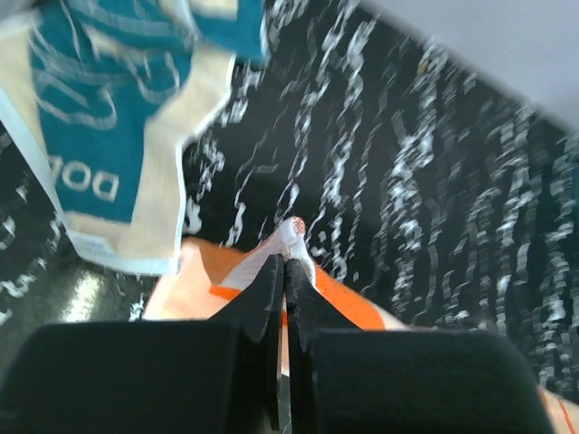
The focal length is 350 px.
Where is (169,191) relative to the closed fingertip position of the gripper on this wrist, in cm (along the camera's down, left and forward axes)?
(-5.1, 13.0, 23.5)

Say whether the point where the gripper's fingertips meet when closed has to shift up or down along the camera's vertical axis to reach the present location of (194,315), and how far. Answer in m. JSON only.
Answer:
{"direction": "down", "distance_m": 0.076}

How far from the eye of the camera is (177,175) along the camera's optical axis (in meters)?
0.394

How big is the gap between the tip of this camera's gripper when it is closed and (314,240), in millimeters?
299

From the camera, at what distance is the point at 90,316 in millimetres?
347

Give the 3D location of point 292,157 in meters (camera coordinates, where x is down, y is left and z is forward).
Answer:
(-0.081, -0.002, 0.455)

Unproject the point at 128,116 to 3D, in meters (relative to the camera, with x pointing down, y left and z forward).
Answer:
(-0.112, 0.174, 0.375)

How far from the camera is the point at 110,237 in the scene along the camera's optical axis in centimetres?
33.8

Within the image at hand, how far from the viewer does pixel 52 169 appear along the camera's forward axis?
33.2cm

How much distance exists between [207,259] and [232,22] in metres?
0.294

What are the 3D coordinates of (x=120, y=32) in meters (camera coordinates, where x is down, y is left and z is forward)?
(-0.200, 0.181, 0.371)

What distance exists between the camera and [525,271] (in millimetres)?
572

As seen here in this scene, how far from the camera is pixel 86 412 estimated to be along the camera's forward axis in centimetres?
2.9

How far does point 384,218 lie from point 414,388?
476mm

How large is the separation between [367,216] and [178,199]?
24.8 cm

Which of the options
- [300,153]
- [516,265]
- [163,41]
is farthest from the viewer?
[516,265]

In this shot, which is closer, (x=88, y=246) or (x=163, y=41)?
(x=88, y=246)

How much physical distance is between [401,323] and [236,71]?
15.49 inches

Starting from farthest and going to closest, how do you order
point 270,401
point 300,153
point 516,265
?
1. point 516,265
2. point 300,153
3. point 270,401

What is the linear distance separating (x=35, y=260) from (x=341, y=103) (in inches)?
16.15

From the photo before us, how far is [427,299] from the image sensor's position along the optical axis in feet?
1.620

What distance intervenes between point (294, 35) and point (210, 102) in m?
0.167

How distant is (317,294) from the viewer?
9.9cm

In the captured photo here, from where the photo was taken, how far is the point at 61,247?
1.143 ft

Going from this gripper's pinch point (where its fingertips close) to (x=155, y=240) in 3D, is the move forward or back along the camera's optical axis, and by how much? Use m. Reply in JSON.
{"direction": "forward", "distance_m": 0.217}

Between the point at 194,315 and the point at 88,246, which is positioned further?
the point at 194,315

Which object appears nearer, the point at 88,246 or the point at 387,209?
the point at 88,246
